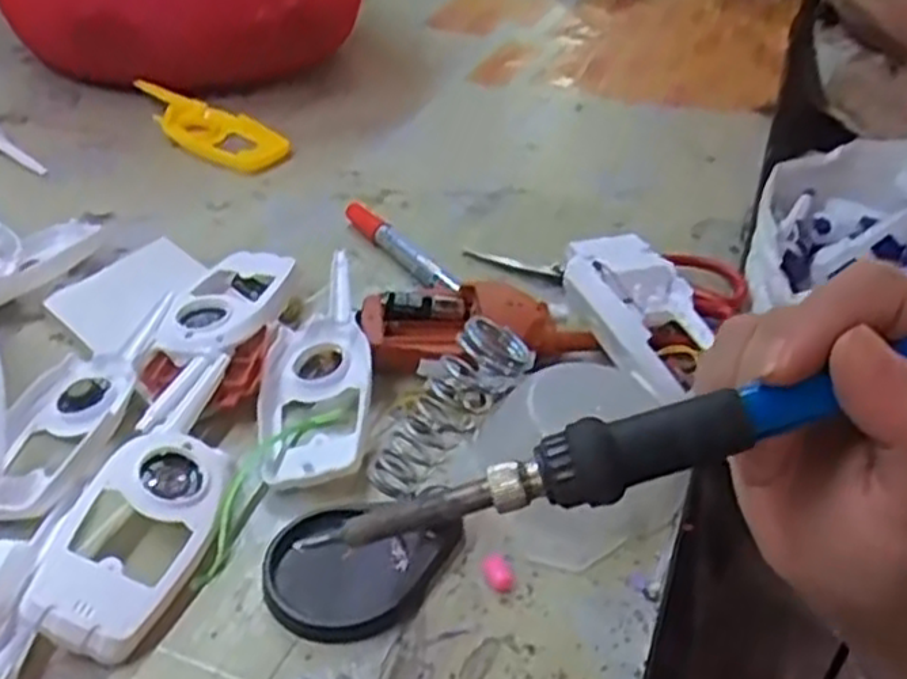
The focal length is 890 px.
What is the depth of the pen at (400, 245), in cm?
60.6
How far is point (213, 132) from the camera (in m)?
0.722
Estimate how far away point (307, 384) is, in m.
0.472
